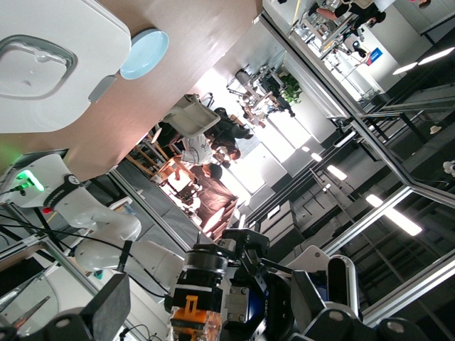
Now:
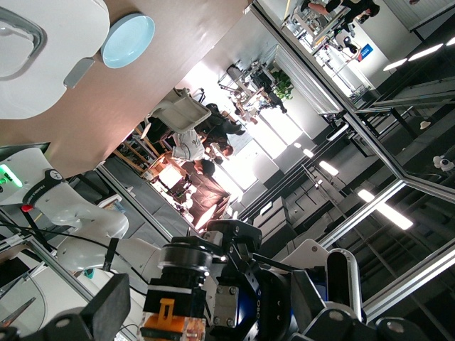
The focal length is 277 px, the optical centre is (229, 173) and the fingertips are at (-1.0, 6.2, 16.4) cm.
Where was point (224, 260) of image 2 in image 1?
[236, 264]
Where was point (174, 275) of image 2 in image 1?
[197, 276]
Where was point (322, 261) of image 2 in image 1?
[324, 266]
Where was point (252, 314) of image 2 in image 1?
[261, 312]
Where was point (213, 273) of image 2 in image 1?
[227, 275]
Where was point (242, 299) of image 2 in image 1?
[252, 298]
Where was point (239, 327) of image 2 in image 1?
[249, 323]
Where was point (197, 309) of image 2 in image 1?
[216, 305]
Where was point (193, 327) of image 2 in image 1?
[212, 320]
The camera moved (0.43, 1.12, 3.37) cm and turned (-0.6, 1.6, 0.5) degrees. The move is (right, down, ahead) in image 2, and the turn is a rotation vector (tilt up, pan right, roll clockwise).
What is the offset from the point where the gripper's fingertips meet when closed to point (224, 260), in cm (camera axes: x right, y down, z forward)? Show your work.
In image 1: (236, 264)
Lens distortion: small
With the camera's turn undone = (236, 264) rotated by (0.6, -1.6, -0.5) degrees = (229, 261)
Parallax in x = 229 - 224 = 5 px, too small to triangulate
Estimated depth ≈ 23.1 cm
Right of the camera = (x - centre x) * depth / focal length = (224 - 229) * 23.1 / 277 = -0.4 cm
Down from the camera = (y - centre y) * depth / focal length = (260 - 173) * 23.1 / 277 = 7.3 cm
From the fingertips = (right, down, depth) - fingertips = (-0.4, 7.3, 23.1) - (-1.0, 6.2, 16.4) = (0.6, 1.1, 6.7) cm
Is that point where the fingertips would close? no
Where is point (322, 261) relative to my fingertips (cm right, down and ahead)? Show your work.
In image 1: (324, 266)
Lens distortion: small
With the camera's turn undone = (324, 266) rotated by (0.6, -1.6, -0.5) degrees = (316, 261)
Parallax in x = 316 - 322 = -6 px, too small to triangulate
Estimated depth ≈ 28.7 cm
Right of the camera = (x - centre x) * depth / focal length = (322 - 229) * 28.7 / 277 = 9.6 cm
Down from the camera = (y - centre y) * depth / focal length = (261 - 173) * 28.7 / 277 = 9.1 cm
From the fingertips = (right, down, depth) - fingertips = (9.6, 9.1, 28.7) - (-1.0, 6.2, 16.4) = (10.6, 2.9, 12.3) cm
Is that point where the fingertips would close? no
